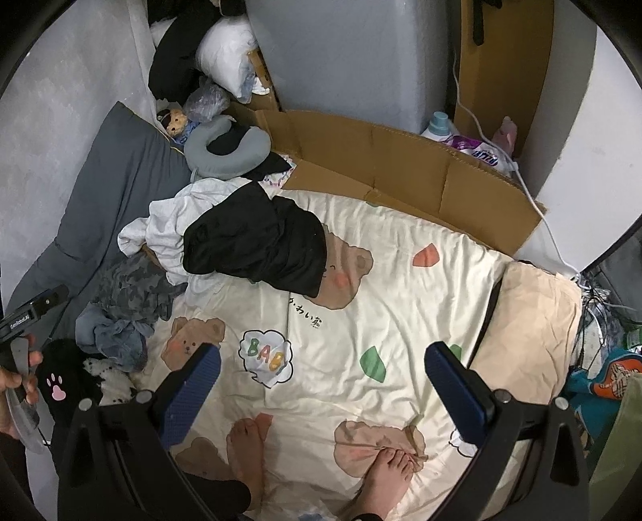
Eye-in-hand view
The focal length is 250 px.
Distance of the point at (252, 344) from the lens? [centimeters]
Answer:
approximately 55.4 centimeters
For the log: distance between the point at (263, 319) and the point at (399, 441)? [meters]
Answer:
approximately 0.423 meters
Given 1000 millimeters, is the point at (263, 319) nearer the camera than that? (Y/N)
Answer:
Y
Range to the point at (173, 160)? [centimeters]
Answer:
approximately 66.3 centimeters
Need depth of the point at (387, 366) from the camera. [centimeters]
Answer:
approximately 48.1 centimeters
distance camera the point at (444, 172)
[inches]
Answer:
approximately 19.0 inches
